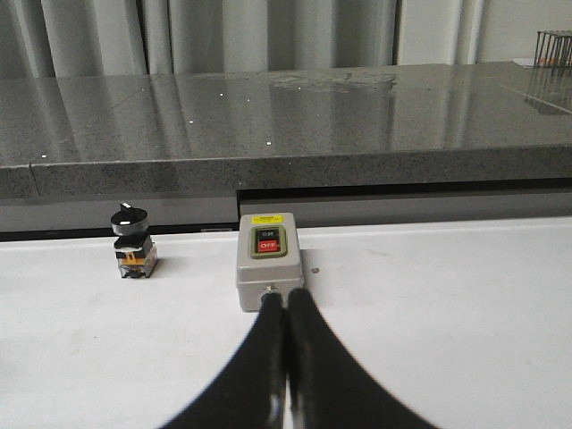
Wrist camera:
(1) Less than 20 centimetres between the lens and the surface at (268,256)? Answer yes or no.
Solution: No
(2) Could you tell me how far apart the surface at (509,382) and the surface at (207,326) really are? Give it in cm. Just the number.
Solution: 23.9
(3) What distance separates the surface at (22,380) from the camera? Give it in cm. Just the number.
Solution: 33.6
